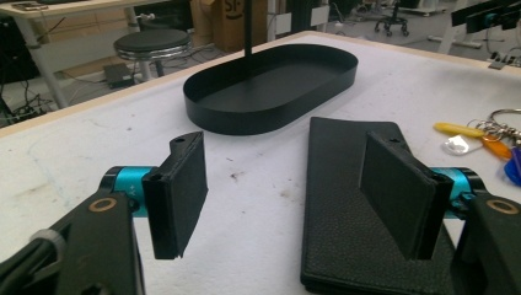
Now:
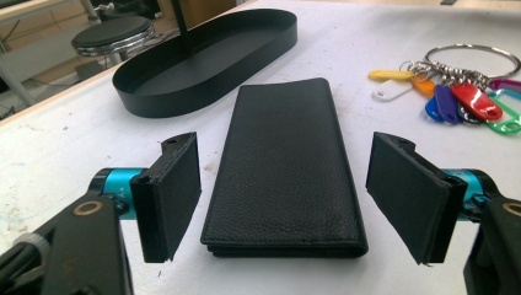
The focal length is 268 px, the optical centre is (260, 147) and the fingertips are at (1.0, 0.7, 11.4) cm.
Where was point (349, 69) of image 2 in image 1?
[413, 117]
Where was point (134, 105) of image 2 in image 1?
[200, 116]
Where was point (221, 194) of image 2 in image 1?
[315, 227]
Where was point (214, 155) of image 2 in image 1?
[288, 182]
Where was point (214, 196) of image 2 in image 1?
[306, 226]
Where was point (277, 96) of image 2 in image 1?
[350, 133]
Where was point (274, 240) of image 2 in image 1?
[380, 284]
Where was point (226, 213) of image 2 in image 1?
[323, 247]
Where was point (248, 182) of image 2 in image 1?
[340, 218]
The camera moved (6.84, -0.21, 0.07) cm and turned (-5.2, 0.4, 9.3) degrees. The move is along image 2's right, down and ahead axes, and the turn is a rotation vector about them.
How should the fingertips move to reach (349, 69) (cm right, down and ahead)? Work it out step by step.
Same point in image 1: (413, 117)
Lens distortion: small
Without the rotation = (413, 117) rotated by (5.2, -0.4, -9.3) degrees = (404, 68)
Disparity in x = 404 - 349 = 55 px
Pixels from centre = 404 - 260 = 144 px
Depth = (focal length · move right - pixels from centre · move ahead) / disparity = (268 · 6.84 - 144 · 0.07) / 55 = (1833.12 - 10.08) / 55 = 1823.04 / 55 = 33.1 cm
Right of the camera = (x - centre x) · depth / focal length = (349 - 260) · 33.1 / 268 = 11.0 cm
Down from the camera = (y - centre y) · depth / focal length = (69 - 147) · 33.1 / 268 = -9.6 cm
From the fingertips = (right, down, depth) - fingertips = (11.0, -9.6, 33.1) - (1.0, 0.7, 11.4) = (10.0, -10.3, 21.7) cm
If I closed now, would that point be between the fingertips? no
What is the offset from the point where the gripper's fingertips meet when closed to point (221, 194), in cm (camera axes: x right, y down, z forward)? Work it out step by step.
Same point in image 1: (315, 227)
Lens distortion: small
Without the rotation = (315, 227) rotated by (5.2, -0.4, -9.3) degrees = (322, 192)
Disparity in x = 322 - 221 = 101 px
Pixels from centre = 322 - 260 = 62 px
Depth = (focal length · move right - pixels from centre · move ahead) / disparity = (268 · 6.84 - 62 · 0.07) / 101 = (1833.12 - 4.34) / 101 = 1828.78 / 101 = 18.1 cm
Right of the camera = (x - centre x) · depth / focal length = (221 - 260) · 18.1 / 268 = -2.6 cm
Down from the camera = (y - centre y) · depth / focal length = (194 - 147) · 18.1 / 268 = 3.2 cm
From the fingertips = (right, down, depth) - fingertips = (-2.6, 3.2, 18.1) - (1.0, 0.7, 11.4) = (-3.6, 2.5, 6.7) cm
If I closed now, would that point be between the fingertips? no
